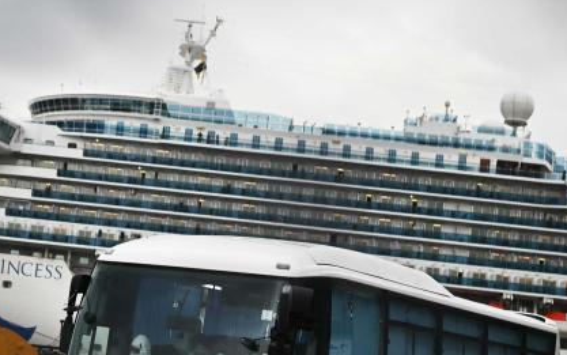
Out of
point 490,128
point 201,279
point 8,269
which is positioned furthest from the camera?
point 490,128

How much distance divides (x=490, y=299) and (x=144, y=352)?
150 ft

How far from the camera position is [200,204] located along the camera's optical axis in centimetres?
5095

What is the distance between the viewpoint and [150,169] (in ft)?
172

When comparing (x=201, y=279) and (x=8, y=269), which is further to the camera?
(x=8, y=269)

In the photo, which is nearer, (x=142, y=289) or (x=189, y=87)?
(x=142, y=289)

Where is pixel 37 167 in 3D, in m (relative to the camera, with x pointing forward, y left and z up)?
(51.95, 9.73, 0.38)

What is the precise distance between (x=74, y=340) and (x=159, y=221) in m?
41.1

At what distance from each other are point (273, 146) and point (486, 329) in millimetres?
39663

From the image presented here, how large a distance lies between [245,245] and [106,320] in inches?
47.3

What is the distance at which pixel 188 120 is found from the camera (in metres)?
54.5

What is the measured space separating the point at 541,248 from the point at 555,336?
131 ft

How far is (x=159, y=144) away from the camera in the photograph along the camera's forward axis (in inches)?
2082

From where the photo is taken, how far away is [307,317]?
31.0ft

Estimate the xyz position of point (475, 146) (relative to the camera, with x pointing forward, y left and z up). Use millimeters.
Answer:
(57008, -8243, 1347)

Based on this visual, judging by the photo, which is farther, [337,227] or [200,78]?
[200,78]

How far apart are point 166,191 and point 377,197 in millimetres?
8536

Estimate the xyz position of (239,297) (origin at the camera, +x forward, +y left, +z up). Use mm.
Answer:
(9738, 322, -883)

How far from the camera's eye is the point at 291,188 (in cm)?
5169

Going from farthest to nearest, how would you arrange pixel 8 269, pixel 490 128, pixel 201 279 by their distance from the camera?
pixel 490 128 → pixel 8 269 → pixel 201 279

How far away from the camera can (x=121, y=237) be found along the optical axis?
1971 inches

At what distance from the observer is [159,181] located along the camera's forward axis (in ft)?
171

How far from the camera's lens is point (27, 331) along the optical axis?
47.5 metres
